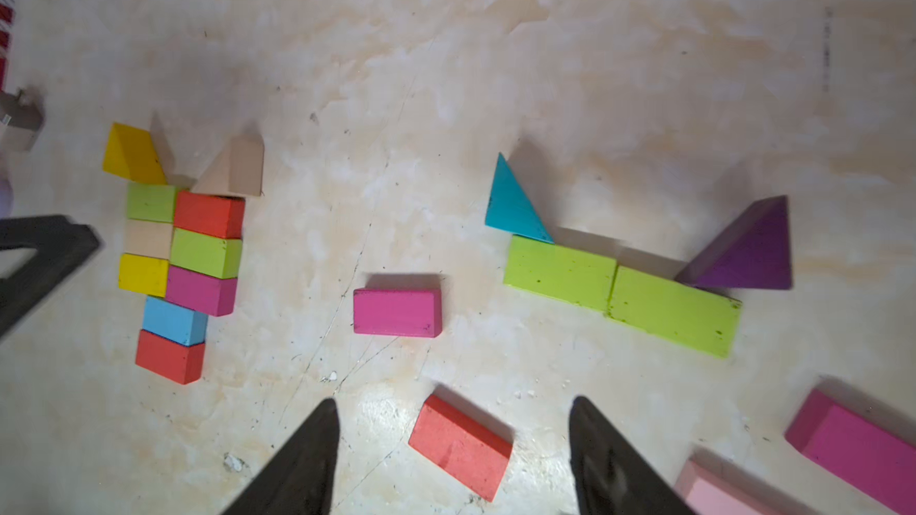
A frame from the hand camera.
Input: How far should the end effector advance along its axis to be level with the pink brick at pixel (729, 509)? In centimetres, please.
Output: Around 3.6 cm forward.
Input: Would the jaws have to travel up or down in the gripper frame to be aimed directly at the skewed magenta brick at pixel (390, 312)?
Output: Move the gripper down.
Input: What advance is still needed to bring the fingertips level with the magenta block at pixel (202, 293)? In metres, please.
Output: That'd be 0.167 m.
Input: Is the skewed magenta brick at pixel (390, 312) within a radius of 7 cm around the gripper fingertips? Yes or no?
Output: no
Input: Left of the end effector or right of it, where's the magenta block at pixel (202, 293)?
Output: Looks like left.
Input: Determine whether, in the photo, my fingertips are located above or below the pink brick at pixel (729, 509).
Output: In the photo, the fingertips are above the pink brick at pixel (729, 509).
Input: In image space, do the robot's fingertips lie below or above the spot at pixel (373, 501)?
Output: The robot's fingertips appear above the spot at pixel (373, 501) in the image.
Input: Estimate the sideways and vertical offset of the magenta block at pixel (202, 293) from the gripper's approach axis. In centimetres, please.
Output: The gripper should go 20.4 cm to the left and 8.6 cm down.
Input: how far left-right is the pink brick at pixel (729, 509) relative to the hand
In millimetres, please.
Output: 140 mm to the right.
